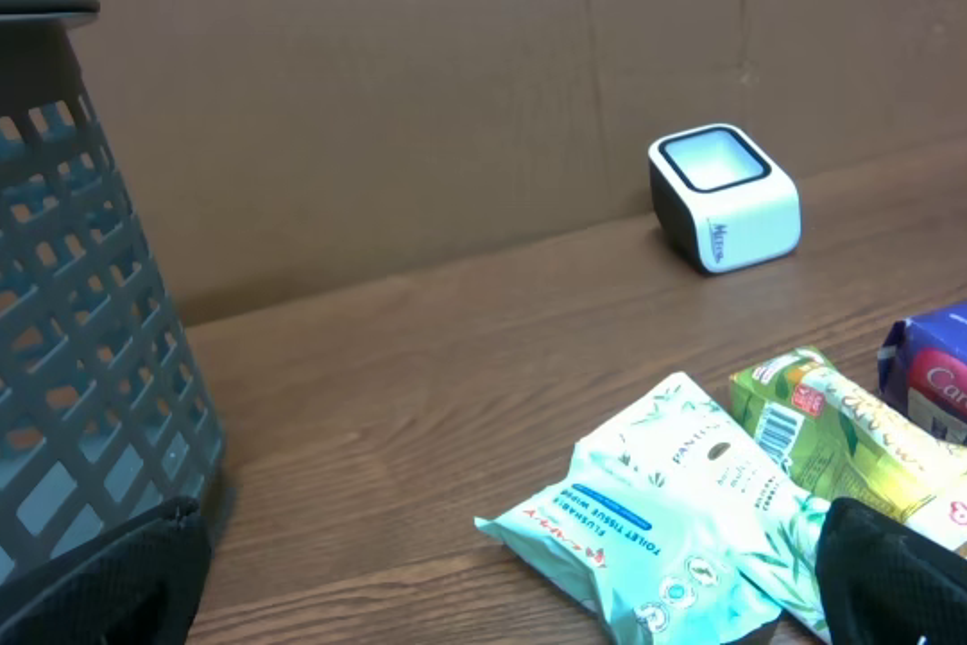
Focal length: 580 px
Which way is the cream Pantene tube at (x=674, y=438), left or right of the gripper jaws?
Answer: Confirmed: right.
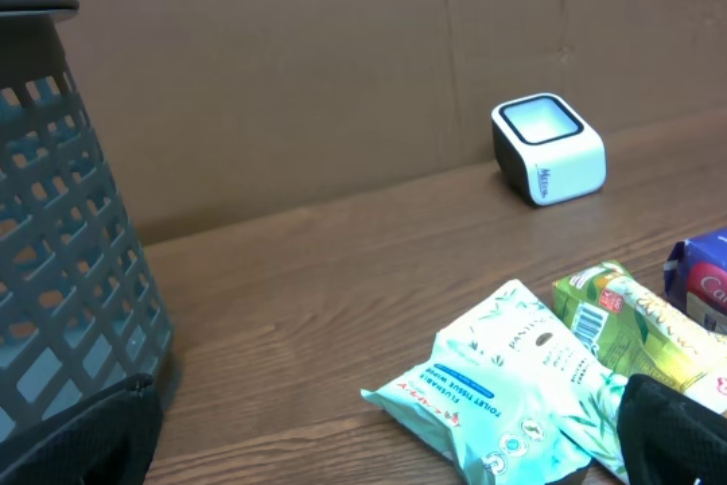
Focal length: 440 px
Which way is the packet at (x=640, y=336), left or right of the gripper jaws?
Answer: Confirmed: right.
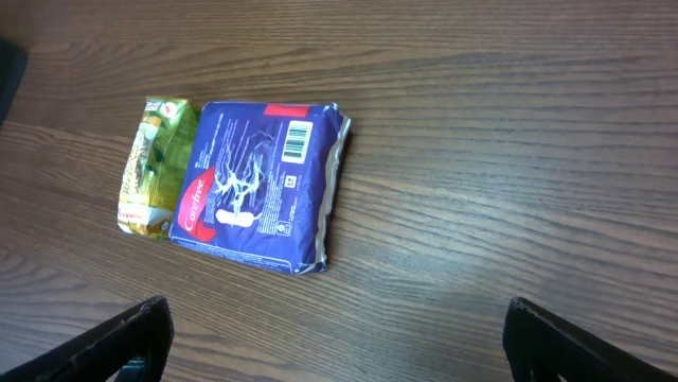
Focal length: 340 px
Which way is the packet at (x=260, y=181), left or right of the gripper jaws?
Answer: Confirmed: left.
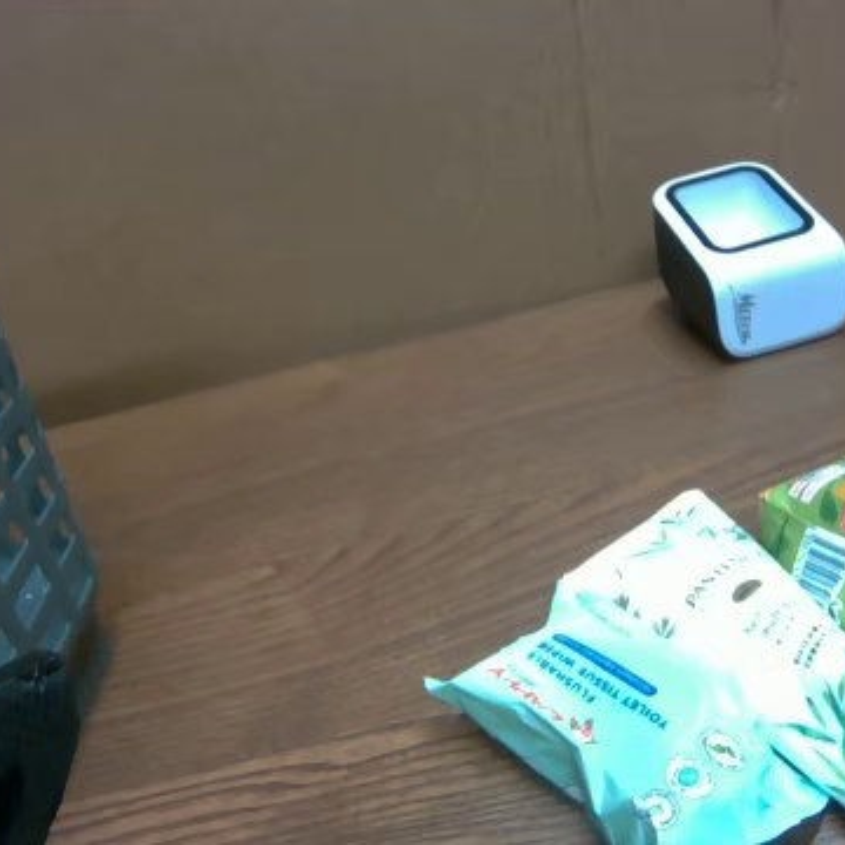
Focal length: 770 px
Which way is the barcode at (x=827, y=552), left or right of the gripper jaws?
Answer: Confirmed: right.
